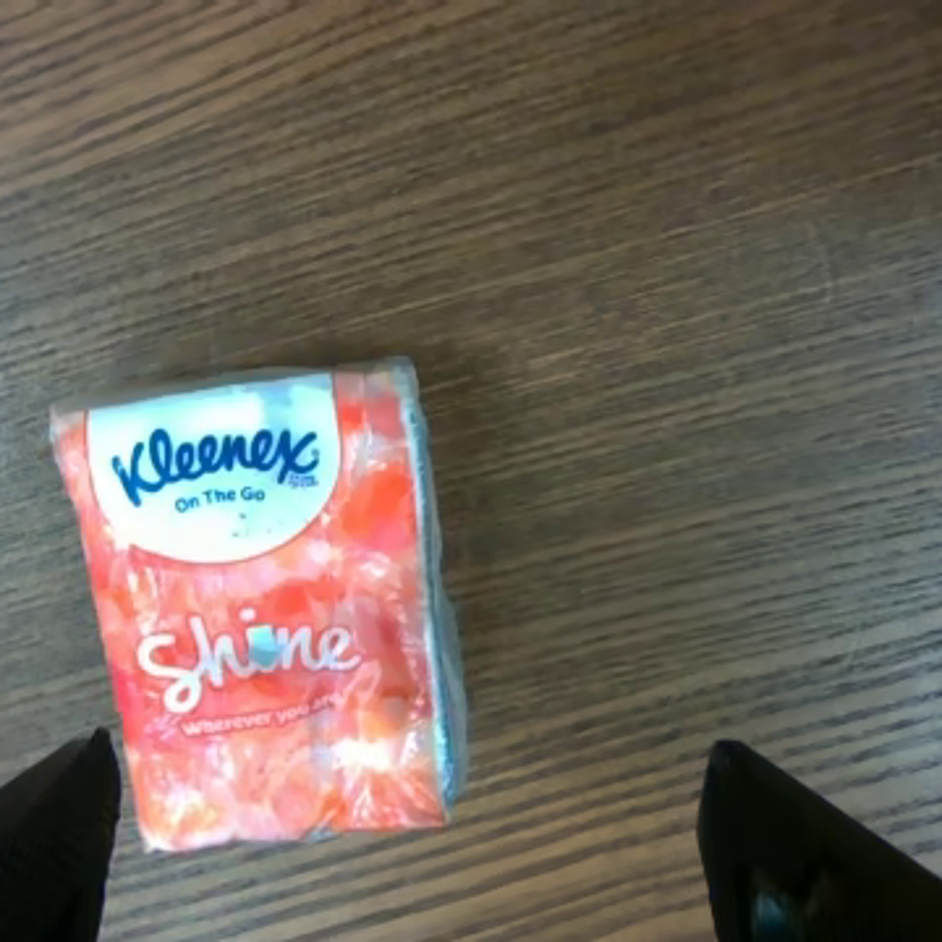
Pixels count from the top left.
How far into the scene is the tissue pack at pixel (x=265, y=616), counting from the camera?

About 12.7 cm.

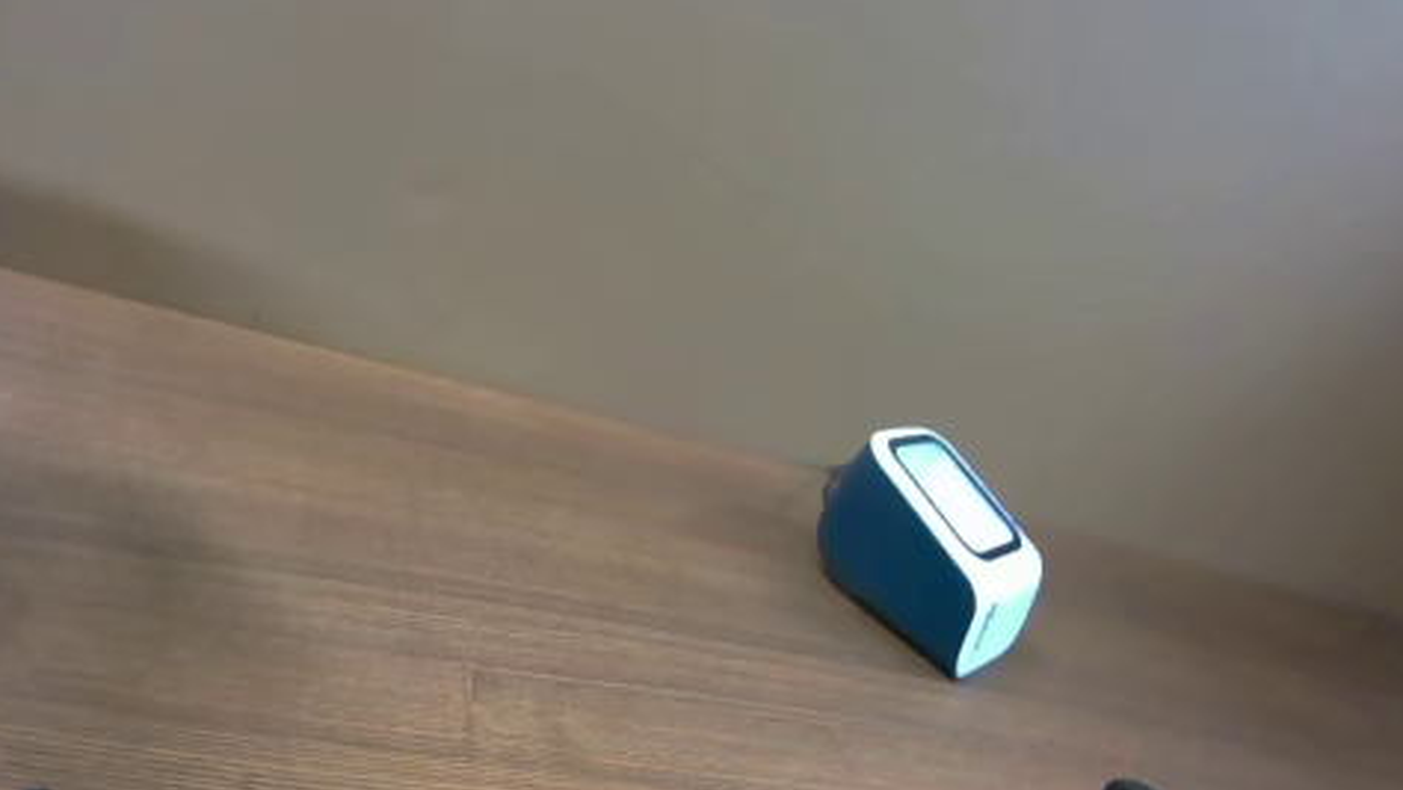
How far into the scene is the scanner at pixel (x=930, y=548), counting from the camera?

About 49.9 cm.

